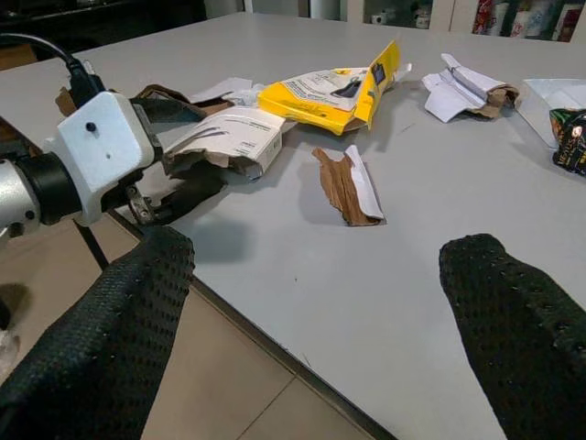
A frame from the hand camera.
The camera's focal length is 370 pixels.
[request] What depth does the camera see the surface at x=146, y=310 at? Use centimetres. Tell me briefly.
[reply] Approximately 7.2 cm.
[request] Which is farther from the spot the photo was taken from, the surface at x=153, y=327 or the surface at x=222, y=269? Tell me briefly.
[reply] the surface at x=222, y=269
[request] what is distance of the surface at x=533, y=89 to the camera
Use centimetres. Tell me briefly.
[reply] The camera is 37.7 cm from the surface at x=533, y=89.
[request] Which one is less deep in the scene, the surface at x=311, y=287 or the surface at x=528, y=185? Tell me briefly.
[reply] It's the surface at x=311, y=287.
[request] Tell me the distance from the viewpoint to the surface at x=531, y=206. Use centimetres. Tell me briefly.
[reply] Close to 27.8 cm.
